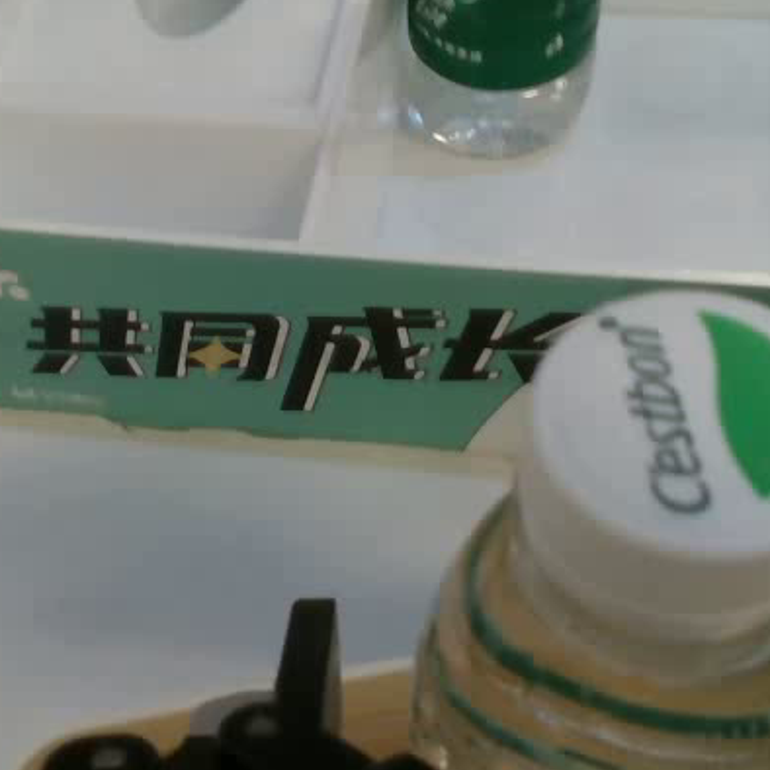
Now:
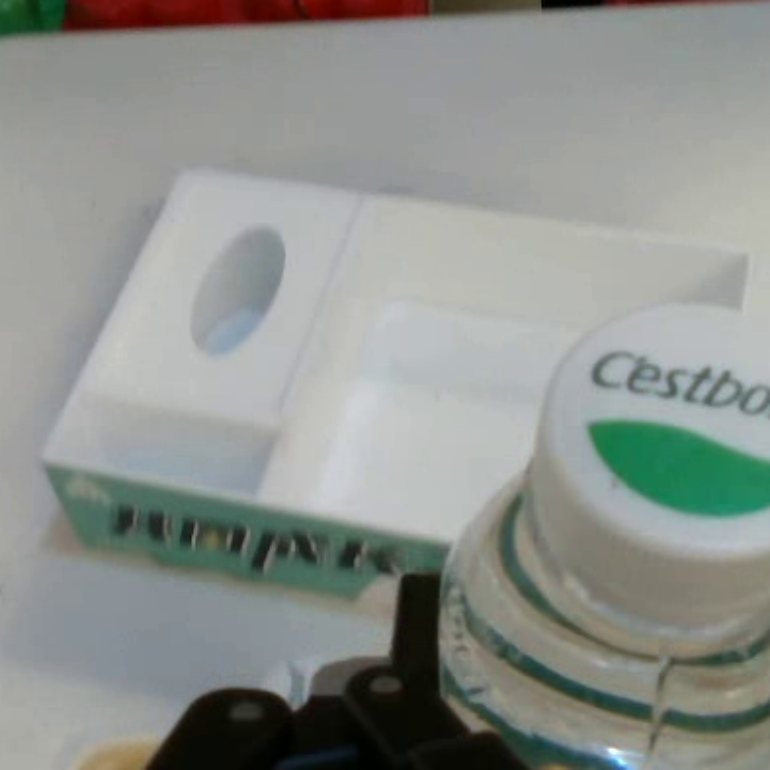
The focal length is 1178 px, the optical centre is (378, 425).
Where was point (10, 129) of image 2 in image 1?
out of view
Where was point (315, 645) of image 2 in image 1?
[410, 527]
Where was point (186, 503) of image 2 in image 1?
[166, 281]
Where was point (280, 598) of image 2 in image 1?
[337, 458]
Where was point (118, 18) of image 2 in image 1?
out of view
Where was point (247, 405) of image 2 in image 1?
[257, 103]
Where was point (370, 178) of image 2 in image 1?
out of view
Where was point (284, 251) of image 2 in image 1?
out of view
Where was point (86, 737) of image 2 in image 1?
[23, 723]
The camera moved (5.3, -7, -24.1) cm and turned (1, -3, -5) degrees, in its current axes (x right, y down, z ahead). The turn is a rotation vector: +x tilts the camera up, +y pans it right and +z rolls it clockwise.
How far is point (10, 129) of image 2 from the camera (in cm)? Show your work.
Match in image 1: out of view, so can't triangulate
Estimated depth: about 79.0 cm
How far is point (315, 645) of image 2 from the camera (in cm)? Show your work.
Match in image 1: (410, 527)
Lens distortion: small
With the camera's turn undone = (410, 527) rotated by (-1, 3, 5) degrees = (462, 553)
Disparity in x = 462 - 315 = 147 px
Pixels from centre = 462 - 378 = 84 px
Depth = (focal length * move right - pixels from centre * move ahead) / disparity = (1178 * 5.3 - 84 * (-24.1)) / 147 = (6243.4 - (-2024.4)) / 147 = 8267.8 / 147 = 56.2 cm
